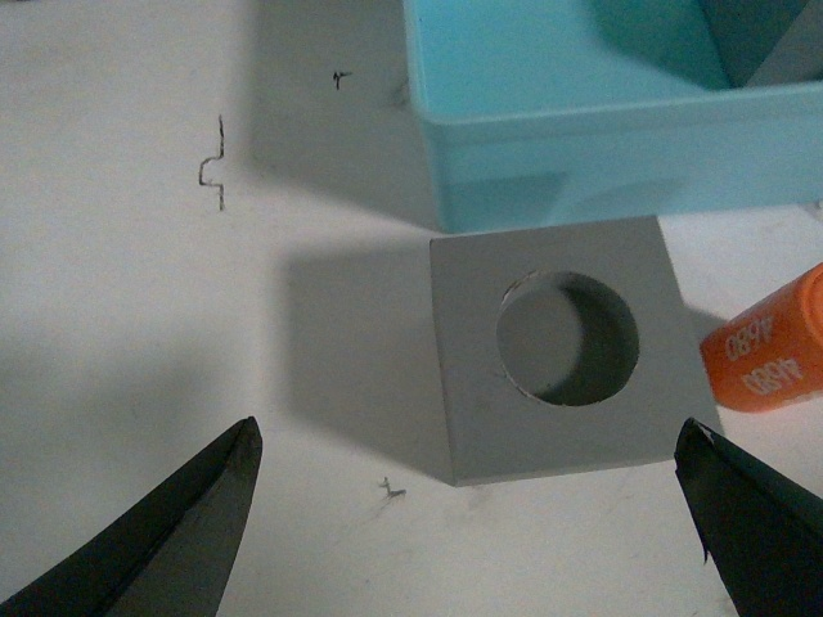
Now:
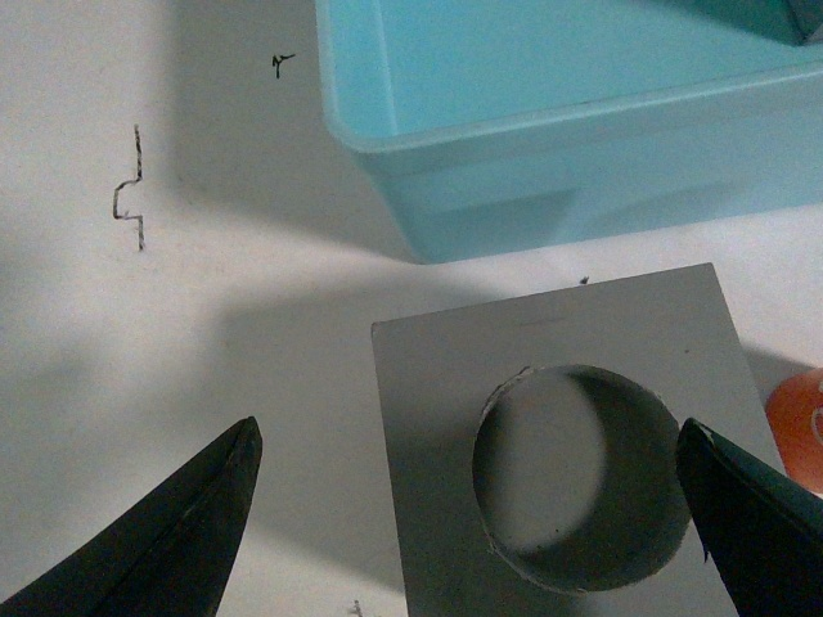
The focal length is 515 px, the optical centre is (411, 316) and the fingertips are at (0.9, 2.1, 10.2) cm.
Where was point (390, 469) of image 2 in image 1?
[441, 328]
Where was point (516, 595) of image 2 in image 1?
[523, 406]
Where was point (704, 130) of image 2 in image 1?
[665, 132]
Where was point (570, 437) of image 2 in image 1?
[559, 326]
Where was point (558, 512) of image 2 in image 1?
[550, 370]
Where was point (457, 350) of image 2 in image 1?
[487, 258]
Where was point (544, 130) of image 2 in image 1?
[555, 120]
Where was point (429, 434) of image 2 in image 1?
[468, 307]
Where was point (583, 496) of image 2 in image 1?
[566, 362]
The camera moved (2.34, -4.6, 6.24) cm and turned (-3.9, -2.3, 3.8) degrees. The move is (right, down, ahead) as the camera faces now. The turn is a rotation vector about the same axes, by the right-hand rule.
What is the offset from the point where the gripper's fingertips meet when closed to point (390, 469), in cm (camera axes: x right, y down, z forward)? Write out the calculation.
Same point in image 1: (441, 328)
Lens distortion: small
With the camera's turn undone = (441, 328) rotated by (3.9, 2.3, -3.8) degrees = (461, 290)
Shift in y = 290 - 469 = -179 px
Pixels from centre = 290 - 316 = -26 px
Depth = (focal length × move down - pixels from centre × move ahead) / shift = (515 × (-4.6) - (-26) × 6.24) / (-179) = (-2369 - (-162.24)) / (-179) = -2206.76 / (-179) = 12.3 cm
Right of the camera = (x - centre x) × depth / focal length = (390 - 411) × 12.3 / 515 = -0.5 cm
Down from the camera = (y - centre y) × depth / focal length = (469 - 316) × 12.3 / 515 = 3.7 cm
From the fingertips = (right, down, depth) - fingertips = (-0.5, 3.7, 12.3) - (0.9, 2.1, 10.2) = (-1.4, 1.6, 2.1) cm
Between the fingers? no
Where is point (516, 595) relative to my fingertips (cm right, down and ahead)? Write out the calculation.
Same point in image 1: (523, 406)
Lens distortion: small
With the camera's turn undone = (523, 406) rotated by (3.9, 2.3, -3.8) degrees = (548, 363)
Shift in y = 363 - 595 = -232 px
Pixels from centre = 363 - 316 = 47 px
Depth = (focal length × move down - pixels from centre × move ahead) / shift = (515 × (-4.6) - 47 × 6.24) / (-232) = (-2369 - 293.28) / (-232) = -2662.28 / (-232) = 11.5 cm
Right of the camera = (x - centre x) × depth / focal length = (516 - 411) × 11.5 / 515 = 2.3 cm
Down from the camera = (y - centre y) × depth / focal length = (595 - 316) × 11.5 / 515 = 6.2 cm
From the fingertips = (right, down, depth) - fingertips = (2.3, 6.2, 11.5) - (0.9, 2.1, 10.2) = (1.4, 4.1, 1.3) cm
Between the fingers? no
